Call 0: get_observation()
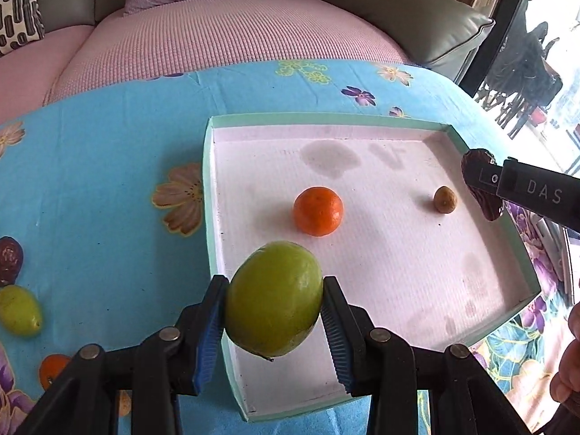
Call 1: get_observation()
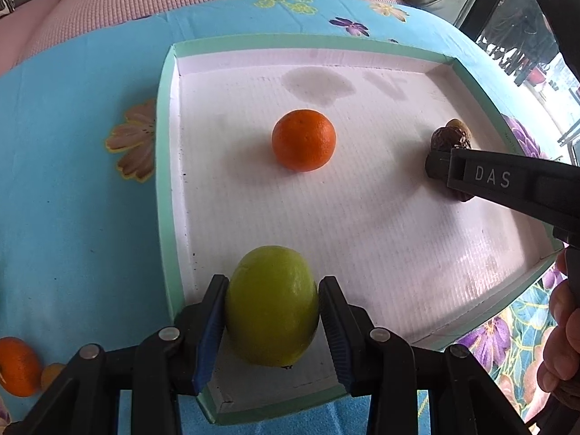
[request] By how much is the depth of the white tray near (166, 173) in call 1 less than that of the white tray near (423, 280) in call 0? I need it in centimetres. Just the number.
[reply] 6.8
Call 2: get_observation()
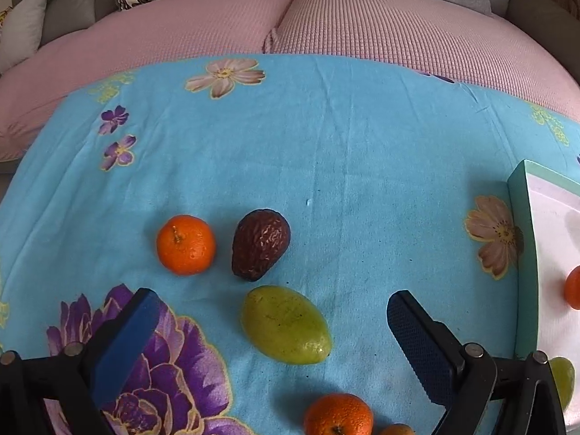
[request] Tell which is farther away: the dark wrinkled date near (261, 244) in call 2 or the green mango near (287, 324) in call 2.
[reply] dark wrinkled date
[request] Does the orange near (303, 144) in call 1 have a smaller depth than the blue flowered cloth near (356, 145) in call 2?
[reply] Yes.
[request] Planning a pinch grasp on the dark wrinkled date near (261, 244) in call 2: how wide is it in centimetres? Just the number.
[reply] 3.1
